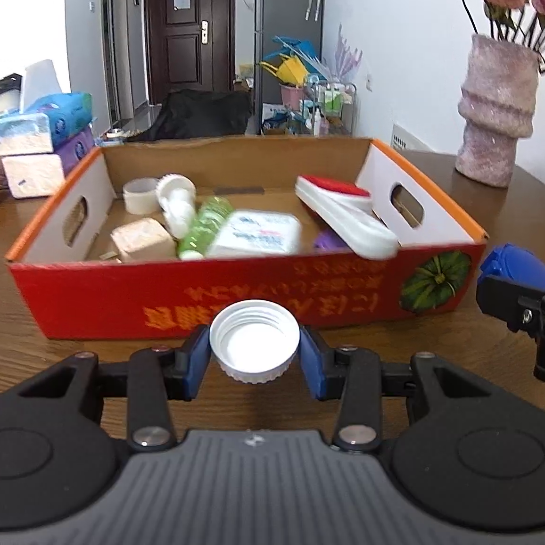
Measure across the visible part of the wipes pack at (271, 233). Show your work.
True span ≈ 6.3 cm
Endpoints: (217, 233), (301, 233)
Apparent span = 301 − 217 = 84 px
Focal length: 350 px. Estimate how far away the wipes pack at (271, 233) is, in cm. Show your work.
Depth = focal length × true span / apparent span = 350 × 6.3 / 84 = 26.2 cm
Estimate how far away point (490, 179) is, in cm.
47.5
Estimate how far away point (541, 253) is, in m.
0.322
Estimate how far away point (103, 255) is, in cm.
30.9
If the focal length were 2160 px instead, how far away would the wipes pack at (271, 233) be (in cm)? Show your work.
Depth = focal length × true span / apparent span = 2160 × 6.3 / 84 = 162.0 cm
